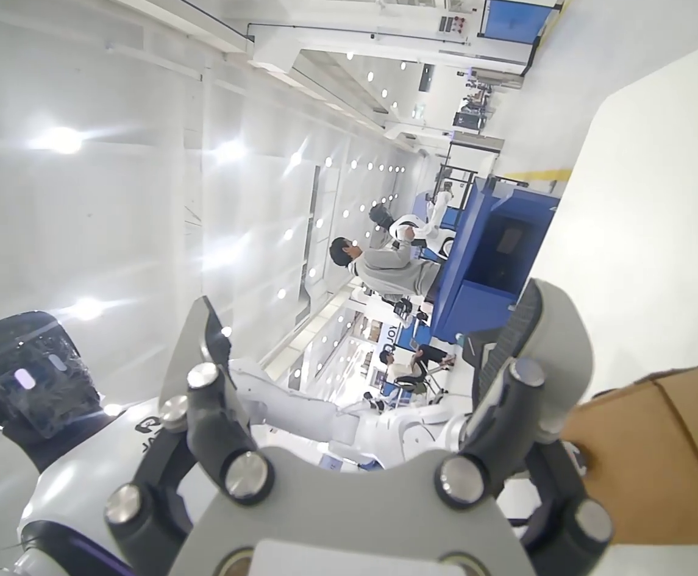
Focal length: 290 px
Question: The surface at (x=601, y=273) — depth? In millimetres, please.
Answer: About 407 millimetres from the camera.

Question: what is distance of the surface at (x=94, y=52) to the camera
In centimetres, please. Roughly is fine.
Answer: I'd say 261 centimetres.

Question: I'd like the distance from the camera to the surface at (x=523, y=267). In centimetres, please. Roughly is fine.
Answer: Close to 113 centimetres.

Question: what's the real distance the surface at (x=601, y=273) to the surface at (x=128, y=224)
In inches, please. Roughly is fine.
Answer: approx 163 inches

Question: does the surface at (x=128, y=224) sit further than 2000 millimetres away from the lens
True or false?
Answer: true

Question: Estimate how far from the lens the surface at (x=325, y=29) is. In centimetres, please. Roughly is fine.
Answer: Depth: 395 centimetres.

